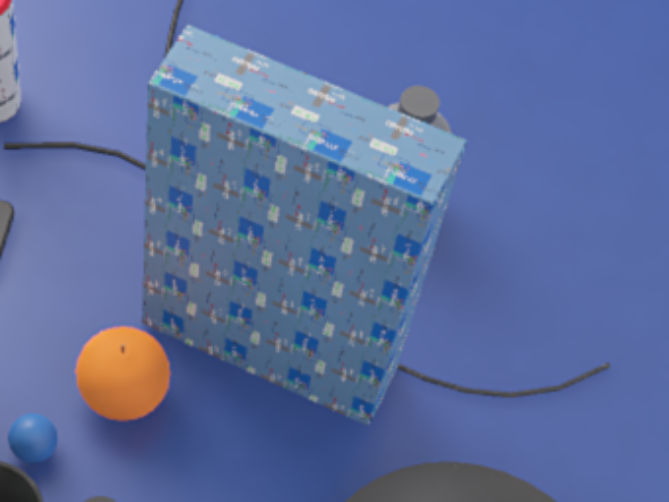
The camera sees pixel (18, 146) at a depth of 130.7 centimeters.
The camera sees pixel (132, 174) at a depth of 131.1 centimeters.
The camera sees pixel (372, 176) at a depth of 97.3 centimeters.
